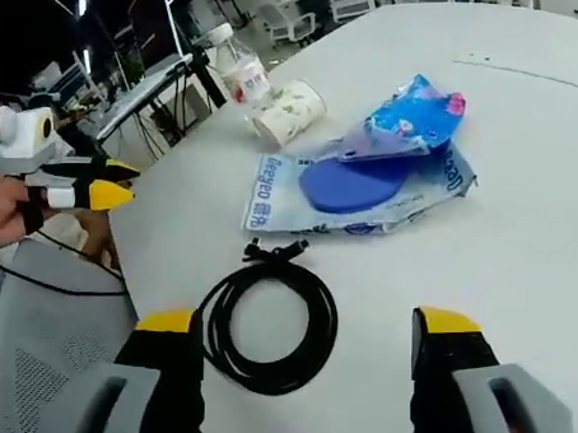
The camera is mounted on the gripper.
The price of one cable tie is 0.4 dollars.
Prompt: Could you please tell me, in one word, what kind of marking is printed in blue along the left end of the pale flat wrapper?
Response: Lettering

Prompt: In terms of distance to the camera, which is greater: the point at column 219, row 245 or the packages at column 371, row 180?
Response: The point at column 219, row 245 is further.

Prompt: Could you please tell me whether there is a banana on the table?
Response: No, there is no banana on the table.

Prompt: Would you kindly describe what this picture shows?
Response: A pale tabletop holds a coiled black cable, some plastic packaging, a blue rounded object, a paper cup on its side and a bottle, with yellow-tipped gripper fingers in view and an office-like room behind.

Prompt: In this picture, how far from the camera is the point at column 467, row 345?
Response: Roughly 69 millimeters from the viewpoint.

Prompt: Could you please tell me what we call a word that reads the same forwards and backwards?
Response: A palindrome

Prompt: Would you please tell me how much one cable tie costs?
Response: One cable tie costs 0.4 dollars.

